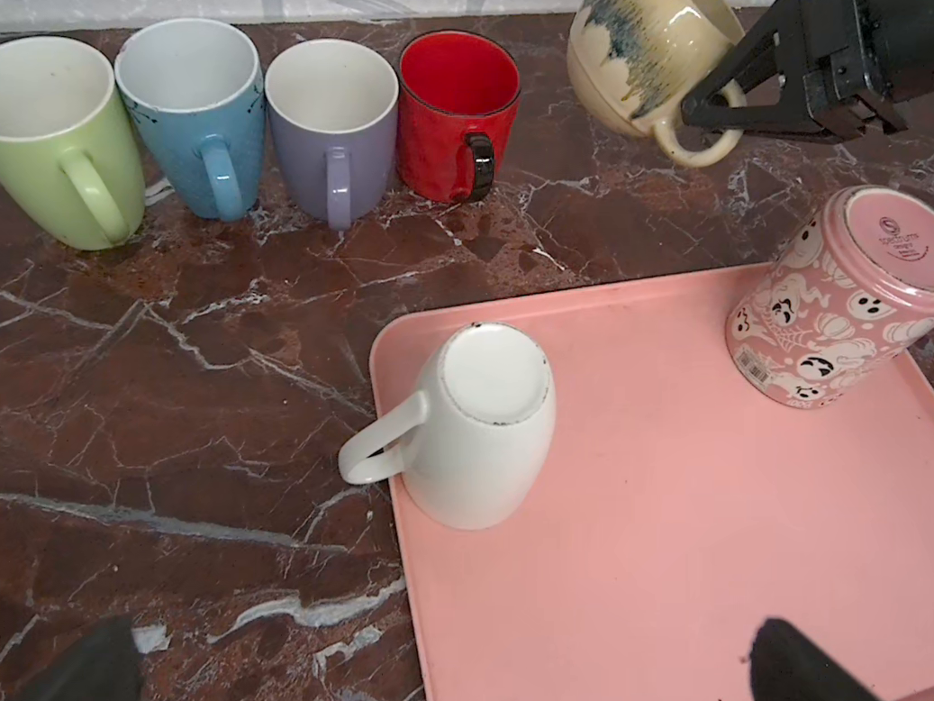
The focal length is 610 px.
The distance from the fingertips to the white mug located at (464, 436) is 0.175 m.
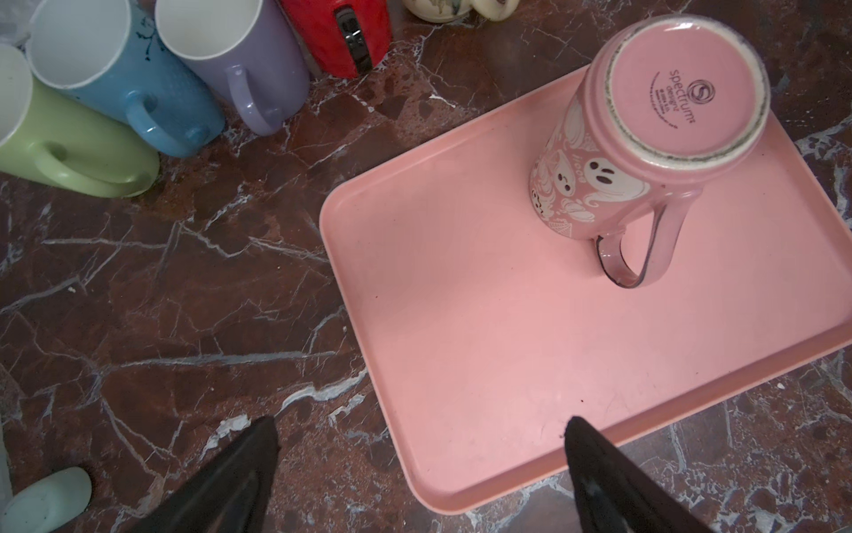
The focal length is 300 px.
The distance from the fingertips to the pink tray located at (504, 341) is 0.168 m.
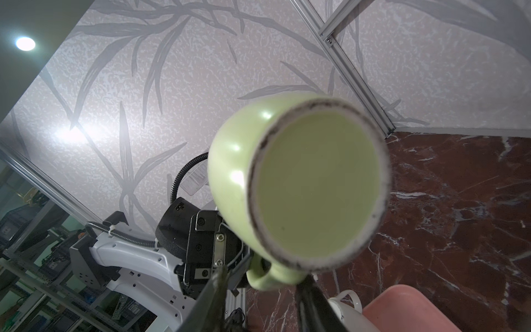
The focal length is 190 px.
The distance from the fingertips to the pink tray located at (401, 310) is 0.337 m.
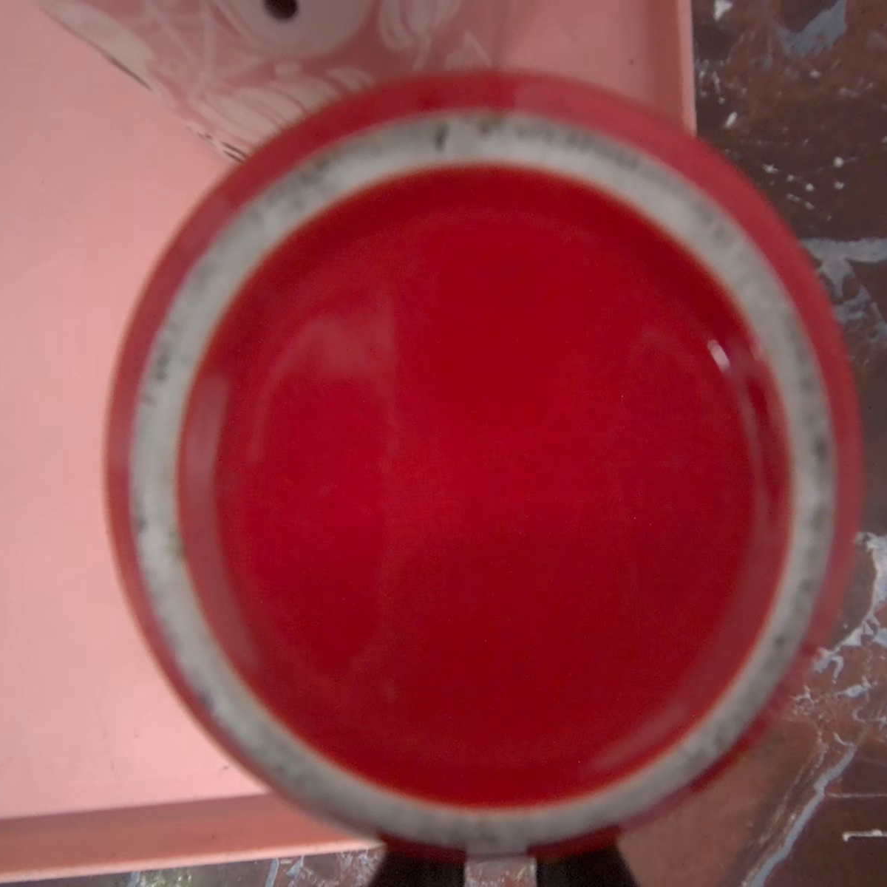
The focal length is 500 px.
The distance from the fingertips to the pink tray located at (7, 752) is 0.159 m.
